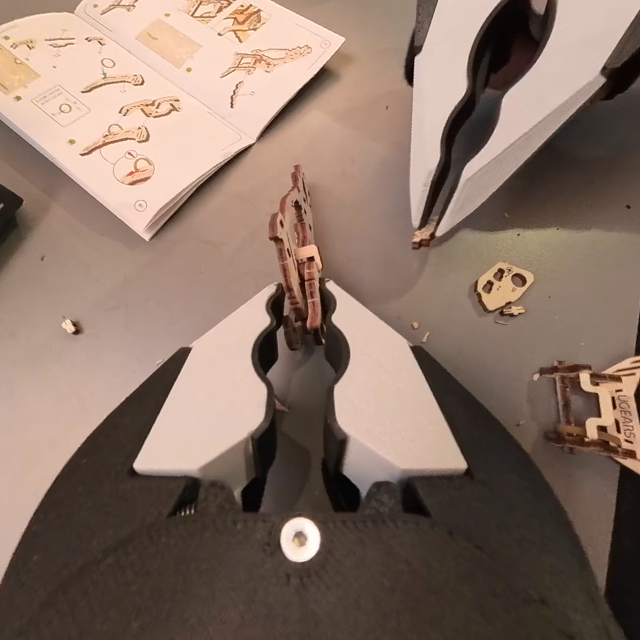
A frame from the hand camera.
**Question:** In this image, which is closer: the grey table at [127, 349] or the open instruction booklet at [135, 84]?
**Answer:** grey table

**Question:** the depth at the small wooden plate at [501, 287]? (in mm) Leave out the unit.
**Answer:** 172

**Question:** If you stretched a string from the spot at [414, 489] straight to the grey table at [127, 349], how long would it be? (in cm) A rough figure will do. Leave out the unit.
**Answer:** 15

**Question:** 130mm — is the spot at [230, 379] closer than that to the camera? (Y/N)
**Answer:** Y

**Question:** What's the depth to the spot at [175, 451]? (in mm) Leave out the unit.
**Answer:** 64

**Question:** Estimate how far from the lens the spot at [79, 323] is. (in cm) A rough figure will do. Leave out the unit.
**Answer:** 15

